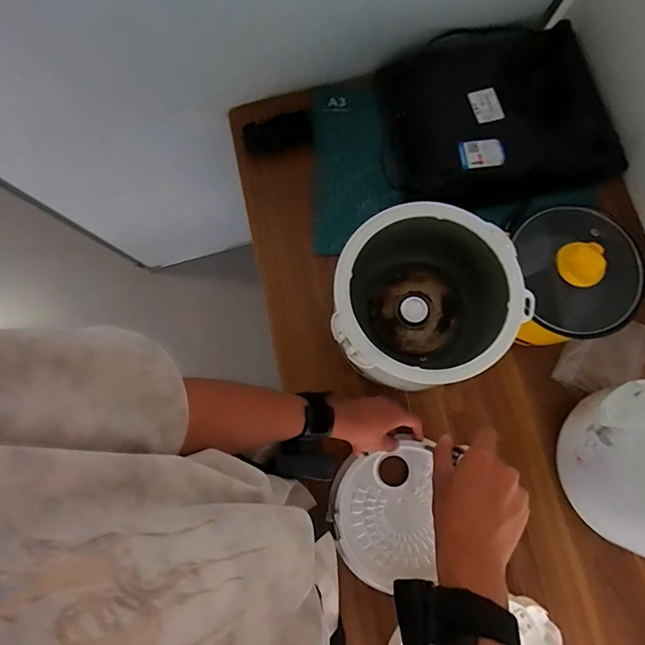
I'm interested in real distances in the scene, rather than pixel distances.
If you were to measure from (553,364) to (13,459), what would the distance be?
2.073 ft

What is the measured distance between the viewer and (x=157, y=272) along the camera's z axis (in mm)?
1427

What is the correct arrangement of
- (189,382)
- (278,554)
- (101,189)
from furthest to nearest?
(101,189) → (189,382) → (278,554)

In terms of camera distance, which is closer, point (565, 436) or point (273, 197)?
point (565, 436)

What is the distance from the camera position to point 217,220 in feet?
4.18

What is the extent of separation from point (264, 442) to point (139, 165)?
76.3 cm

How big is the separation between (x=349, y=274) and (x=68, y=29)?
383 mm

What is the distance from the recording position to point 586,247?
493 millimetres

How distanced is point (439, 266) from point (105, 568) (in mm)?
494

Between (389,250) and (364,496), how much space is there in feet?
1.09

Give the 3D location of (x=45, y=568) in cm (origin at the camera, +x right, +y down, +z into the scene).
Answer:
(-11.8, 10.5, 18.2)

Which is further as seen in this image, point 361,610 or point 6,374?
point 361,610

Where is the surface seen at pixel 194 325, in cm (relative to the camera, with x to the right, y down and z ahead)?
(-47.7, 1.2, 158.3)

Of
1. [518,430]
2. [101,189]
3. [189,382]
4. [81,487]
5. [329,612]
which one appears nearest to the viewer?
[81,487]

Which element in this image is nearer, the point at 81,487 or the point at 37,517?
the point at 37,517

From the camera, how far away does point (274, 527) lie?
274 mm

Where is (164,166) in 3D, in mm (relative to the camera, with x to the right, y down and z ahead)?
(-359, -352, 961)

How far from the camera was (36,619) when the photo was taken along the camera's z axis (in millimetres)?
166

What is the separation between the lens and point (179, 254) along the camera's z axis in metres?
1.39

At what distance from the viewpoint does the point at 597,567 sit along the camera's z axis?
0.58 meters

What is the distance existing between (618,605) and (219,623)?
1.994ft

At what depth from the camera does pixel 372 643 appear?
54.6 cm

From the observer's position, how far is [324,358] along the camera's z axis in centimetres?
64.6
